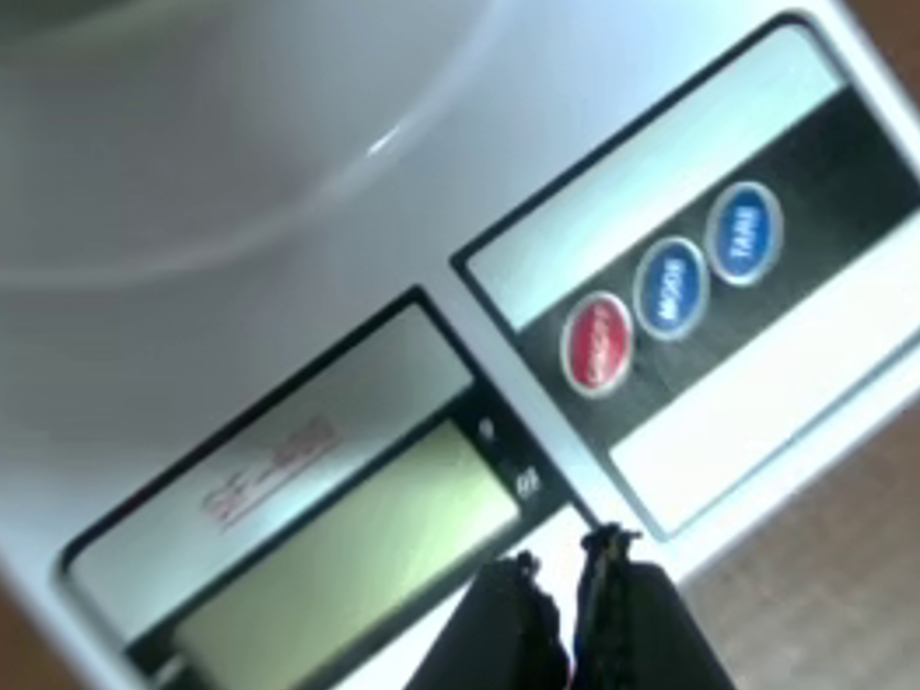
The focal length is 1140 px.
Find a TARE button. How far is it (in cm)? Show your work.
Location: (750, 222)
Endpoints: (745, 183), (745, 285)
Apparent size = 285 - 183 = 102 px
Real size ≈ 1.6 cm
Depth = focal length × real size / apparent size = 1140 × 1.6 / 102 = 17.9 cm
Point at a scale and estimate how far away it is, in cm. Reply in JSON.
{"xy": [453, 292], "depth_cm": 17.3}
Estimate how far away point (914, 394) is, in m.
0.184
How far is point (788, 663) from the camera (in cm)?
19.2
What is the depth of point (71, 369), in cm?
16.6
